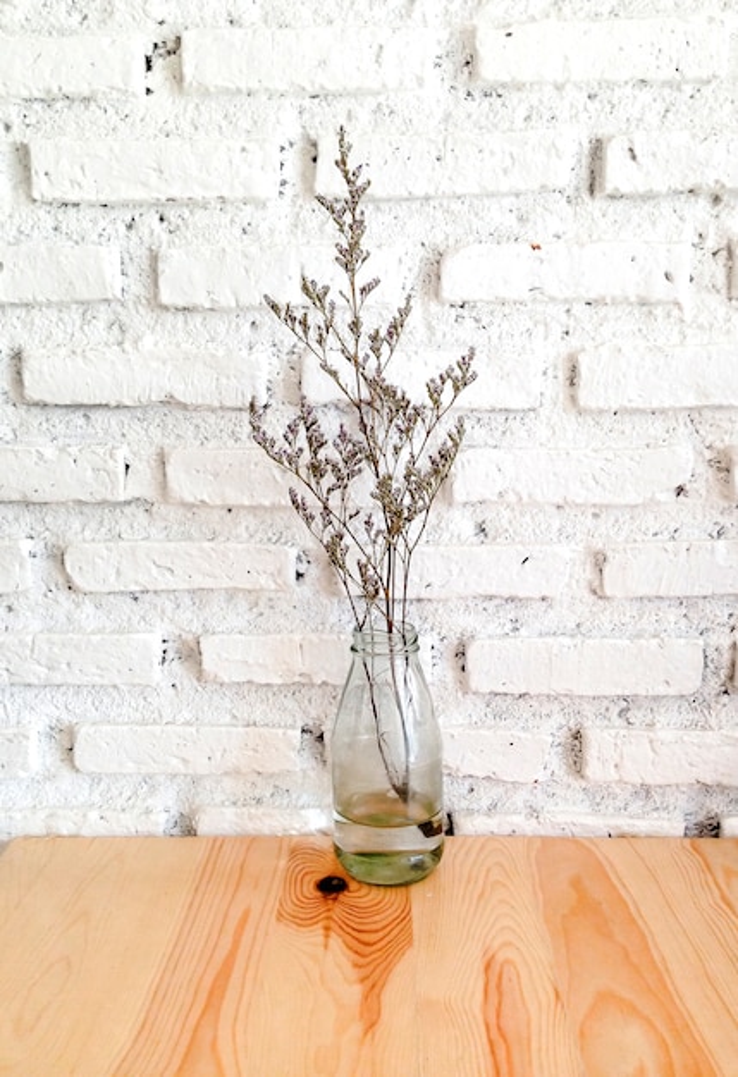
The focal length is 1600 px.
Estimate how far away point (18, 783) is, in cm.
107.4
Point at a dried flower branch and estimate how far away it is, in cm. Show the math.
Location: (374, 436)
Opposite edges: (339, 133), (384, 628)
Size in the image = √((384 - 339)² + (628 - 133)²) = 497 px
Physical size ≈ 31.4 cm
Distance = focal length × physical size / size in the image = 1600 × 31.4 / 497 = 101.1 cm
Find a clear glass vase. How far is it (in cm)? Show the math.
Location: (386, 763)
Opposite edges: (386, 632), (389, 883)
Size in the image = √((389 - 386)² + (883 - 632)²) = 251 px
Physical size ≈ 15.5 cm
Distance = focal length × physical size / size in the image = 1600 × 15.5 / 251 = 98.8 cm
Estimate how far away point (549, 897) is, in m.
0.975
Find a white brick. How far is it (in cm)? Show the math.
Location: (456, 162)
Opposite edges: (319, 169), (580, 155)
Size in the image = √((580 - 319)² + (169 - 155)²) = 261 px
Physical size ≈ 16.4 cm
Distance = focal length × physical size / size in the image = 1600 × 16.4 / 261 = 100.5 cm
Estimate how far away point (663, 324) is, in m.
1.016
